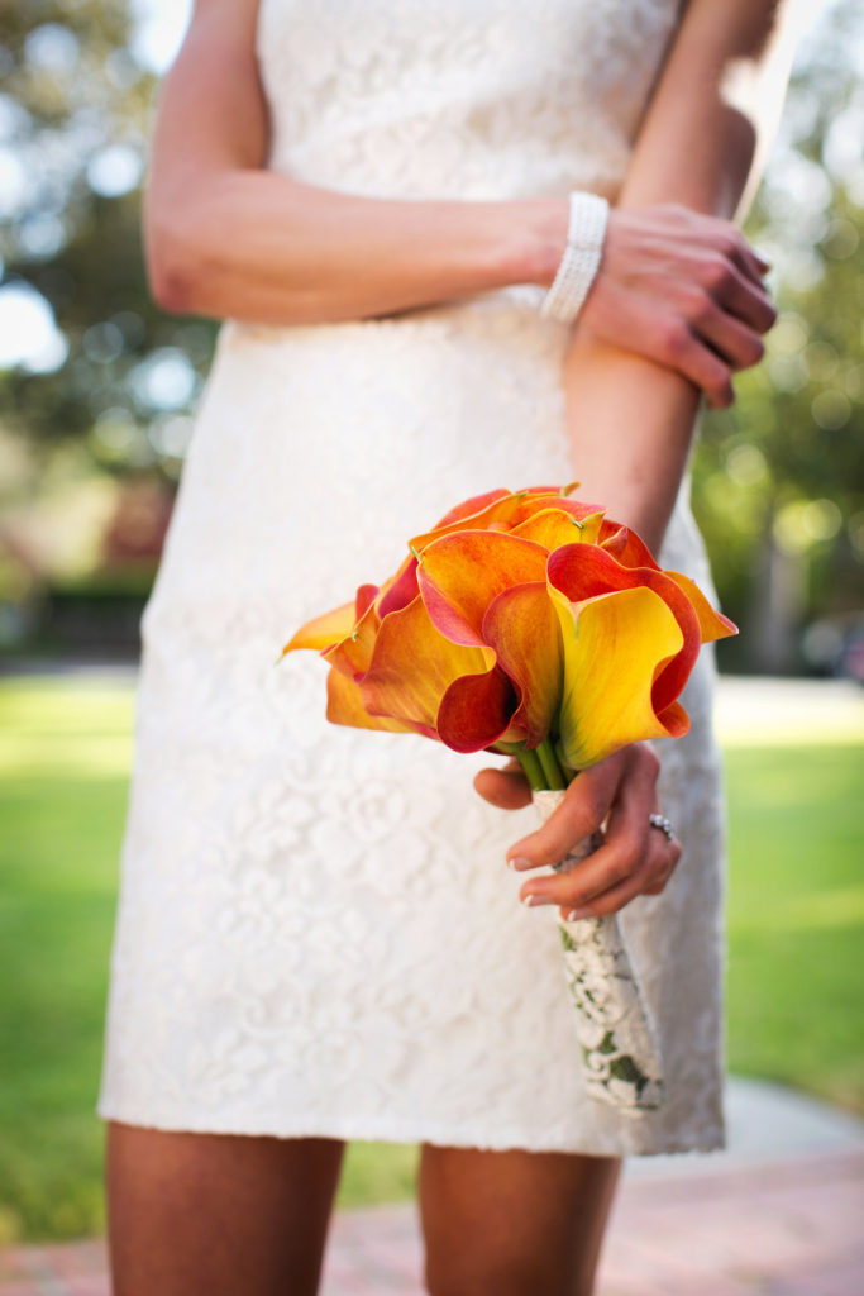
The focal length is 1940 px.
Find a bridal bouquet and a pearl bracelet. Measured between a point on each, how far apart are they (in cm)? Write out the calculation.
Bridal bouquet: at (534, 691), depth ≈ 92.5 cm
Pearl bracelet: at (578, 258), depth ≈ 113.8 cm
Offset across the image ≈ 25.2 cm
Depth offset = 113.8 - 92.5 = 21.3 cm
Total distance = sqrt(offset across the image^2 + depth offset^2) = sqrt(25.2^2 + 21.3^2) = 33.0 cm
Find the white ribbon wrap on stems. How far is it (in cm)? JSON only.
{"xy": [606, 1000], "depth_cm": 101.7}
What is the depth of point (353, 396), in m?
1.218
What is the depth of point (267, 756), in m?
1.187
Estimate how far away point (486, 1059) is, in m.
1.172
